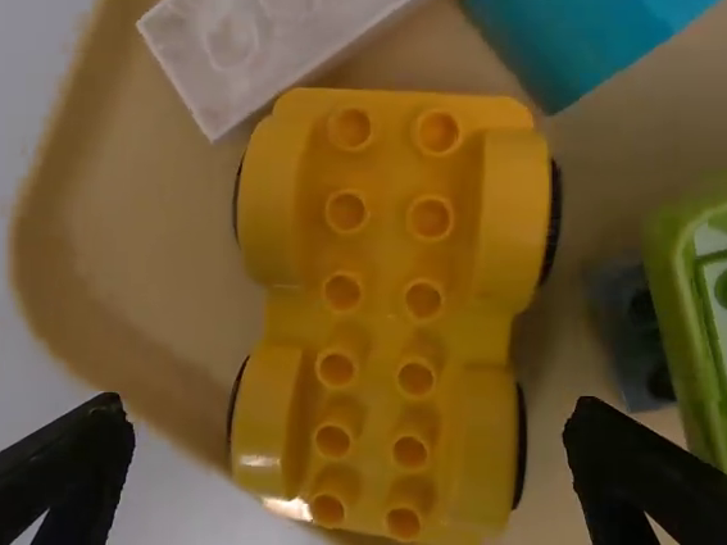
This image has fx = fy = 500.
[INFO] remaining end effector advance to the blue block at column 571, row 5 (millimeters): 29
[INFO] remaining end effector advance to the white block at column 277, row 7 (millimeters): 51
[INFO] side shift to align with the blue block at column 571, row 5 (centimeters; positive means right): +4
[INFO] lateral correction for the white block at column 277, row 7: left
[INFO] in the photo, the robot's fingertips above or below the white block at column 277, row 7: below
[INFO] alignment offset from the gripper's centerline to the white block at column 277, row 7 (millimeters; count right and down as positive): (-15, -71)
